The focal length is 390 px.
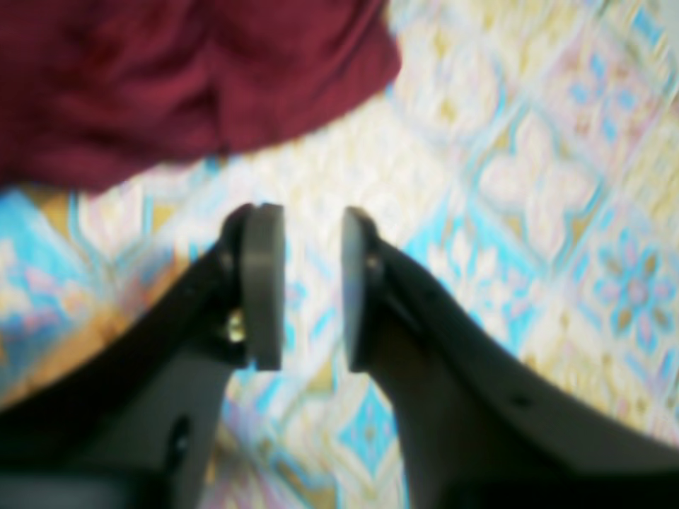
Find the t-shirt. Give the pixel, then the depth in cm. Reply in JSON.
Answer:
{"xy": [101, 85], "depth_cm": 16.9}

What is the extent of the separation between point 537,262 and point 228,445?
196 mm

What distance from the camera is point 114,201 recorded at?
167 mm

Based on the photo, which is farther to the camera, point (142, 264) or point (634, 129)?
point (634, 129)

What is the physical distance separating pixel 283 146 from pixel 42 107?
110 millimetres

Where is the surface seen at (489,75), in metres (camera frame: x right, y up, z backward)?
(0.094, 0.113, -0.254)

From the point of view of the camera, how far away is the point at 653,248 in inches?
10.63

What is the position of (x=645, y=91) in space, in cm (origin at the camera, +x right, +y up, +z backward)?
(22.2, 11.9, -30.1)

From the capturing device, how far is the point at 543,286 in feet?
0.773

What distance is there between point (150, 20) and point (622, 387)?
0.326 meters

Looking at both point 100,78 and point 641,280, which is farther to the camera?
point 641,280

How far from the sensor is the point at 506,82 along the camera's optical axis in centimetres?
25.8

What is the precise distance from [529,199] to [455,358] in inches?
8.23

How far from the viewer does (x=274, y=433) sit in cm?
17.1

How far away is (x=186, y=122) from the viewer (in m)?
0.181

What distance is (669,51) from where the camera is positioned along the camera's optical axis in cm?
32.2

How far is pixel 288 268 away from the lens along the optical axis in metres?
0.189

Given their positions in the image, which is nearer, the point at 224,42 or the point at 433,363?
the point at 433,363
